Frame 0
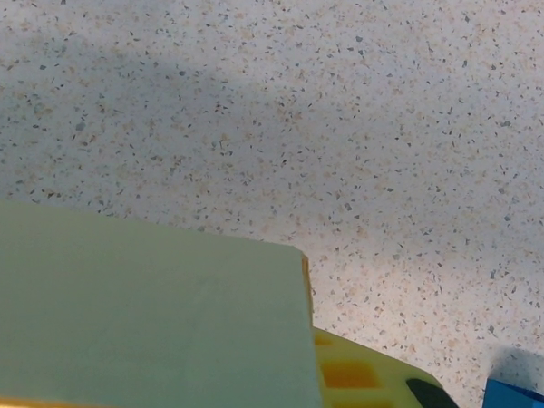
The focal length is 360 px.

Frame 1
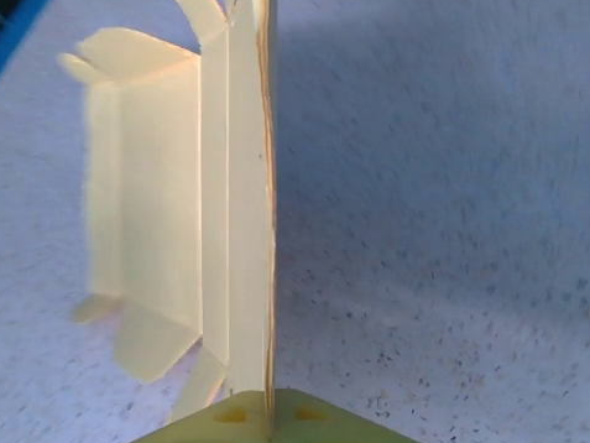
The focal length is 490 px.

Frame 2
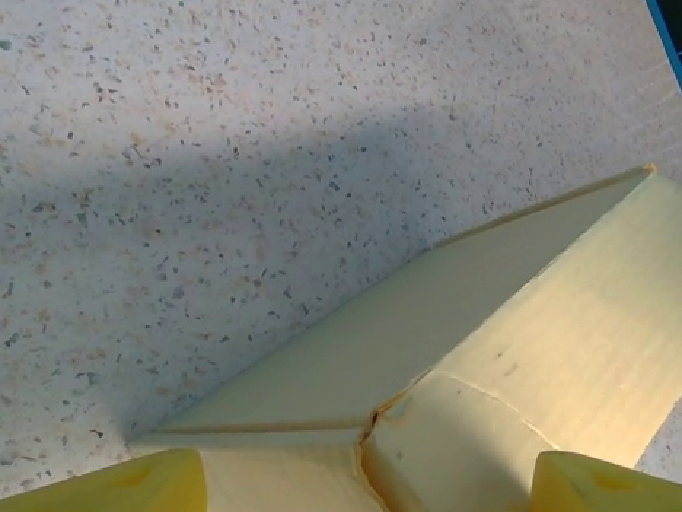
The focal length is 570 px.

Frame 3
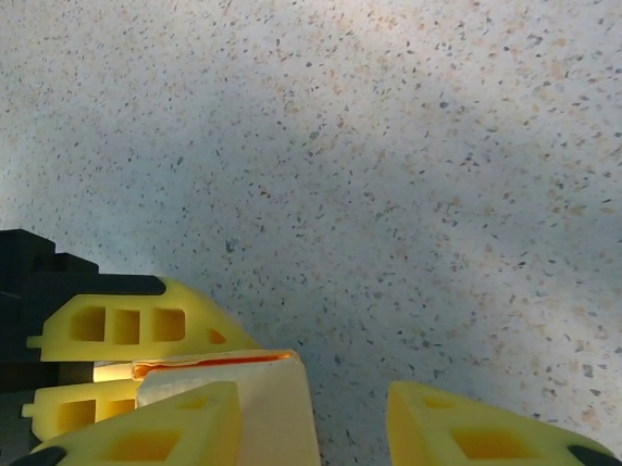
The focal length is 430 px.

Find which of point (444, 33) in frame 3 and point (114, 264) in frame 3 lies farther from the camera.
Point (114, 264) in frame 3
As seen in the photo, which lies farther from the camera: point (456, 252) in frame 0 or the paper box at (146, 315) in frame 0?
Point (456, 252) in frame 0
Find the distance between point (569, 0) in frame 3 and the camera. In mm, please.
177 millimeters
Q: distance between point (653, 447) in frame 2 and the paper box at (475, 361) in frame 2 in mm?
294 millimeters
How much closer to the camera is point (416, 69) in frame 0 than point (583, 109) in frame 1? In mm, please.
41 millimeters
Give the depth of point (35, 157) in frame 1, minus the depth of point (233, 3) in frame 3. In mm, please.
194 millimeters
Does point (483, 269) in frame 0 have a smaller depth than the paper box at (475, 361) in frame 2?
Nope
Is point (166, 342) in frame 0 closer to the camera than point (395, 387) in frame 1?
Yep
